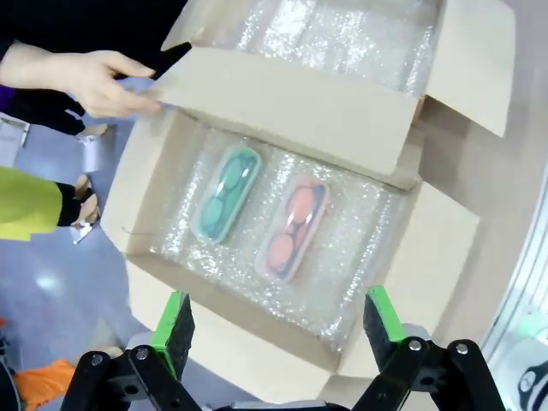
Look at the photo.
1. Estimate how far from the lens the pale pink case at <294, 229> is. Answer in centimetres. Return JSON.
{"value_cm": 46.5}
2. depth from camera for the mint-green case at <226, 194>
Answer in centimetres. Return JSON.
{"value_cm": 46.6}
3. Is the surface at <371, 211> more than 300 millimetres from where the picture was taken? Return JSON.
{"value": true}
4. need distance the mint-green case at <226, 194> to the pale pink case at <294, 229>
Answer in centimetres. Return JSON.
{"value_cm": 11.5}
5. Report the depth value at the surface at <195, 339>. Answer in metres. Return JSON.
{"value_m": 0.425}
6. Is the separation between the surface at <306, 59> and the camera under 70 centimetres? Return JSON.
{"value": true}
